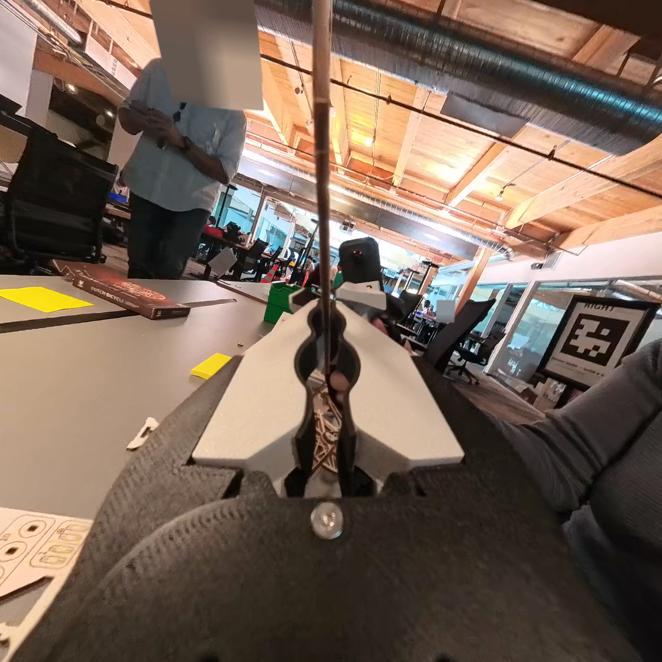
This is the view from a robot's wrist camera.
3D dist point (210, 263) to point (591, 242) = 6.63 metres
point (335, 398) distance from viewpoint = 0.26 metres
point (210, 263) depth value = 4.50 metres
straight-line distance point (335, 398) to point (62, 11) = 7.23 metres
point (61, 318) depth estimate = 0.35 metres
range to point (62, 11) = 4.06 metres
further back: point (207, 242) or point (478, 304) = Point (207, 242)
